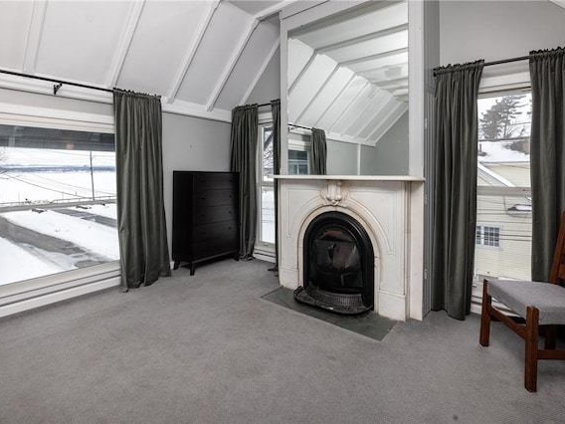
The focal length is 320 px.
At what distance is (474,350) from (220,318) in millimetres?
1950

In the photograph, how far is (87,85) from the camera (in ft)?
10.7

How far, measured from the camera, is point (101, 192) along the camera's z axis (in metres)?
3.64

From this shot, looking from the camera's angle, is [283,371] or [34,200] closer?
[283,371]

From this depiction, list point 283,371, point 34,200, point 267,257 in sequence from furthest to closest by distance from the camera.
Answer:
point 267,257 > point 34,200 > point 283,371

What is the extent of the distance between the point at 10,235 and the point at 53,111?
3.90ft

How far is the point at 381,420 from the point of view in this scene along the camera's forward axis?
1.61 meters

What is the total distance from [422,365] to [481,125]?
2.06 metres

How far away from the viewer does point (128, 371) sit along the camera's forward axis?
2.06 metres

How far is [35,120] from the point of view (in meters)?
3.02

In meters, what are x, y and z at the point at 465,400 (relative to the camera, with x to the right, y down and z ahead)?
(0.99, 1.02, 1.73)

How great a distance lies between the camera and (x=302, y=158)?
335 cm

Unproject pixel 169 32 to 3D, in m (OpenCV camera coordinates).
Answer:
(-1.13, -1.80, 3.28)

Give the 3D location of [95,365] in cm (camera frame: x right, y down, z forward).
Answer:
(-120, 99, 213)

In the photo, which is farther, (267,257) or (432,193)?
(267,257)

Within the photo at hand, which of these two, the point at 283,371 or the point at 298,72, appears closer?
the point at 283,371

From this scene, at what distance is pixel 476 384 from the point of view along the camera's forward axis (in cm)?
185

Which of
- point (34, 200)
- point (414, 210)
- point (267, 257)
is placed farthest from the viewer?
point (267, 257)

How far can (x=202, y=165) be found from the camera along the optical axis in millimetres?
4466

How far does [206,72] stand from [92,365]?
10.6 feet

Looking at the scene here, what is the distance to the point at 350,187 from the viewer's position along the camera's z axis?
2.88 metres

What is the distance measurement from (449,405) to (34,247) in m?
3.62

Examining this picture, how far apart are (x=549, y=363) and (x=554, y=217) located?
3.28 ft
